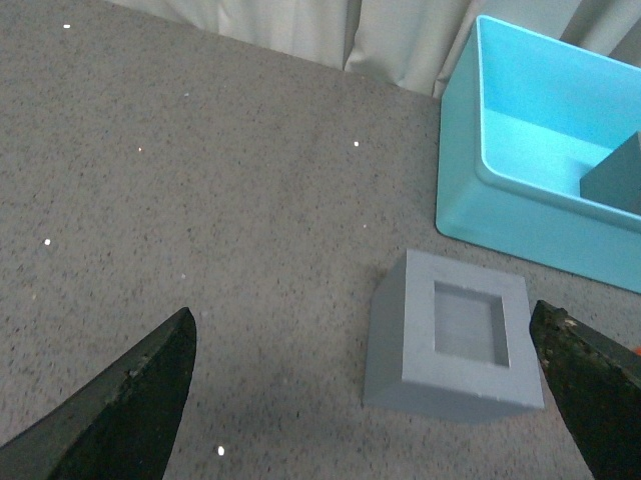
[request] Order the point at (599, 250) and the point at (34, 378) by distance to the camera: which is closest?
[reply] Of the point at (599, 250) and the point at (34, 378), the shallower in depth is the point at (34, 378).
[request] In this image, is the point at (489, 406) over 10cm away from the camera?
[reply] yes
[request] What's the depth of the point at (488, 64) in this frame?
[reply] In this image, the depth of the point at (488, 64) is roughly 46.5cm.
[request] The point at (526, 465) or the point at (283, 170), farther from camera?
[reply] Checking the point at (526, 465) against the point at (283, 170), the farther from the camera turns out to be the point at (283, 170).
